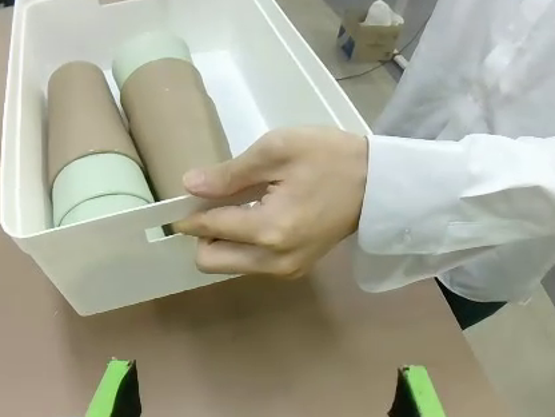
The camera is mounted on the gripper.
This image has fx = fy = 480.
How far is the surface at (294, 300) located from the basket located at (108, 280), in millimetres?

236 millimetres

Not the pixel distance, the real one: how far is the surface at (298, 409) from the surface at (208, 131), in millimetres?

279 millimetres

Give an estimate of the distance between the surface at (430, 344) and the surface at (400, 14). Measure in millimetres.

2432 millimetres

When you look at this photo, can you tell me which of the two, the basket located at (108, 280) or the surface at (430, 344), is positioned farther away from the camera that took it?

The surface at (430, 344)

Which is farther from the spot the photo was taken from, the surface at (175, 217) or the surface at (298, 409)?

The surface at (298, 409)

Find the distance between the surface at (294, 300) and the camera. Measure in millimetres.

521 millimetres

